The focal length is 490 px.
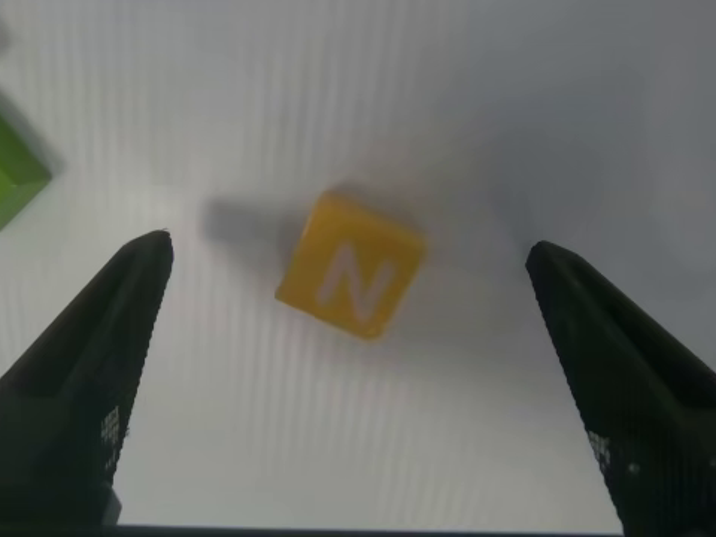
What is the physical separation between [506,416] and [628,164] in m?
0.08

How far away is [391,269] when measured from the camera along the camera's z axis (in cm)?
12.1

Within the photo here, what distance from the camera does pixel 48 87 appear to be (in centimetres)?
12.6

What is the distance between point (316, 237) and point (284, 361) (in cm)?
4.7

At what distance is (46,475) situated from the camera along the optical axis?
6.3cm

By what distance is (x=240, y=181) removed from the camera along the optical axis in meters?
0.13

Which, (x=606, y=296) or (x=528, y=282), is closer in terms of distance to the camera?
(x=606, y=296)

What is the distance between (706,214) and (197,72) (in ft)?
0.44

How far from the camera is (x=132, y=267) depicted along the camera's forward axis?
102mm

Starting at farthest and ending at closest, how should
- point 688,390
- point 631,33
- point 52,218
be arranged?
1. point 52,218
2. point 631,33
3. point 688,390

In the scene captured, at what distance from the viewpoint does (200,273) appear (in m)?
0.14

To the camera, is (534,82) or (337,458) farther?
(337,458)

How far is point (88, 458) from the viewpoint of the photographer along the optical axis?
0.246 feet

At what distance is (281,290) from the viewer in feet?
0.41

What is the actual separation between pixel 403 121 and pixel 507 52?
0.093 ft

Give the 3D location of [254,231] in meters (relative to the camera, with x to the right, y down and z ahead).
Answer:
(-0.030, -0.010, 0.136)

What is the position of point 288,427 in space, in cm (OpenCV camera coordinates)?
(-2.3, 5.1, 15.4)

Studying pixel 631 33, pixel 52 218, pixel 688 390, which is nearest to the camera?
pixel 688 390

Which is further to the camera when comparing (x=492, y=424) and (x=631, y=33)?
(x=492, y=424)

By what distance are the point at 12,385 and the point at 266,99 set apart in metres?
0.09

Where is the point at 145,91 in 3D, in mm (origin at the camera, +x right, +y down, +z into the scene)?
(-57, -48, 126)

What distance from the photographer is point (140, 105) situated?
0.13 meters

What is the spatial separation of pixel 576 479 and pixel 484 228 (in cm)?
8.4
